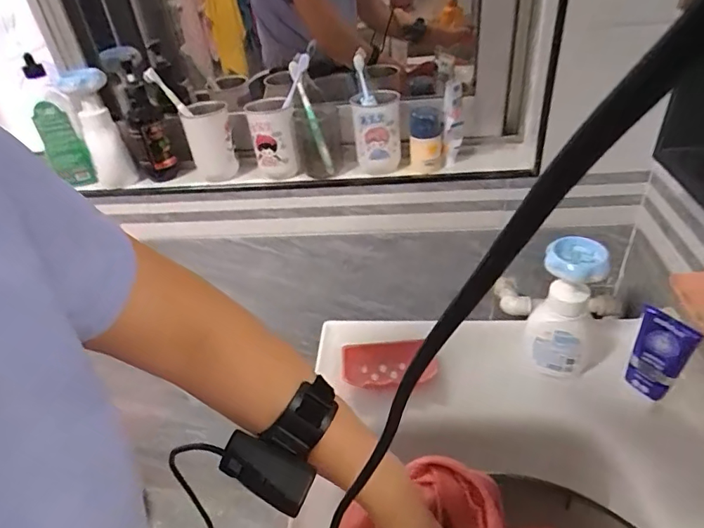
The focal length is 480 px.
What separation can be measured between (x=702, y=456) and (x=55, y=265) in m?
0.65

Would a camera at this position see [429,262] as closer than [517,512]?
No

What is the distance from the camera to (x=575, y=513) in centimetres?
46.7

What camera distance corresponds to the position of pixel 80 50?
783 mm

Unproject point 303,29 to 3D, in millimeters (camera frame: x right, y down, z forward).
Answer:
(-139, -676, 1381)

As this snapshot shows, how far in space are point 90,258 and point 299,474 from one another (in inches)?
8.07

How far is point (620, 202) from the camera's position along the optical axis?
0.81 metres

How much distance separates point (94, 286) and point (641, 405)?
613 millimetres

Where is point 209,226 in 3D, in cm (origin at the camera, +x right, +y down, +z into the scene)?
(-26.1, -6.9, 87.2)

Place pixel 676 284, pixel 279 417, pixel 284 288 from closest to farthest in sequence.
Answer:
pixel 279 417 < pixel 676 284 < pixel 284 288

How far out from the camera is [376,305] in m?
0.95

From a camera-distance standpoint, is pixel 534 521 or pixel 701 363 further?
pixel 701 363

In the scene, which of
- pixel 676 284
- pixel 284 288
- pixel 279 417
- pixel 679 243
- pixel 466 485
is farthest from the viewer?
pixel 284 288

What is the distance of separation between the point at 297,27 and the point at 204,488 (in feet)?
4.57

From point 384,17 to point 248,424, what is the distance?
6.003ft

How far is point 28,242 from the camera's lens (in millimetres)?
242

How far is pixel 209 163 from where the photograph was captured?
0.83m

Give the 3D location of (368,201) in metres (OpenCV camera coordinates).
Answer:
(0.028, -0.106, 0.817)

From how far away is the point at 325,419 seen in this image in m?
0.37

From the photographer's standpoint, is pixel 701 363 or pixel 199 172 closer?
pixel 701 363

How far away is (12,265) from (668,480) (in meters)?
0.66

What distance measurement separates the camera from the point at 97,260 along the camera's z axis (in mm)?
286

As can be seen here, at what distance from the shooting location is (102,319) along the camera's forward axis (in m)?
0.29
